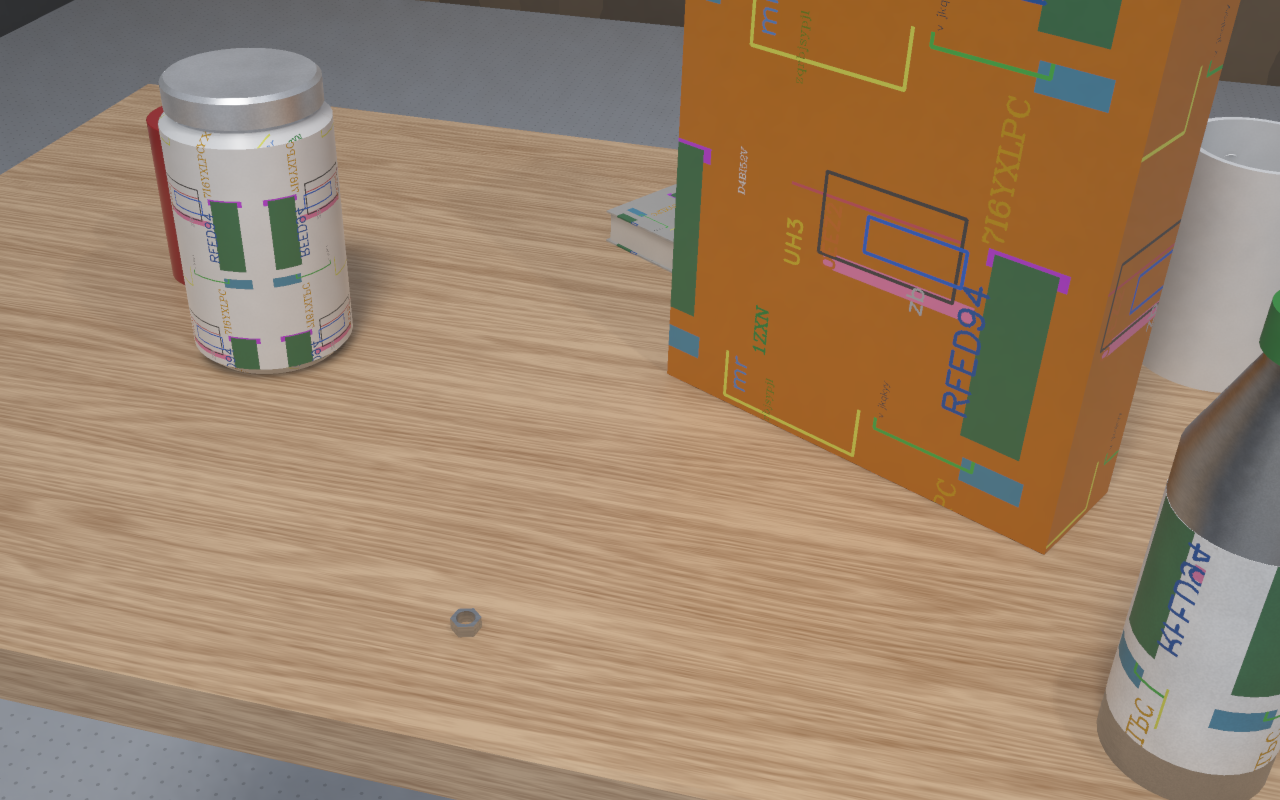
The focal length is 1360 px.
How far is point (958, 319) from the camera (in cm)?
51.2
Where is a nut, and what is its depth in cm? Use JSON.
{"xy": [466, 617], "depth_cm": 48.7}
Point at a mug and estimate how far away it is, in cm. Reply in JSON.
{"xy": [1222, 259], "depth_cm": 60.3}
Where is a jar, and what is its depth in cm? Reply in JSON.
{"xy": [256, 207], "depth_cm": 57.3}
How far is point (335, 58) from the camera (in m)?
3.708
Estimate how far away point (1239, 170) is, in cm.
58.3
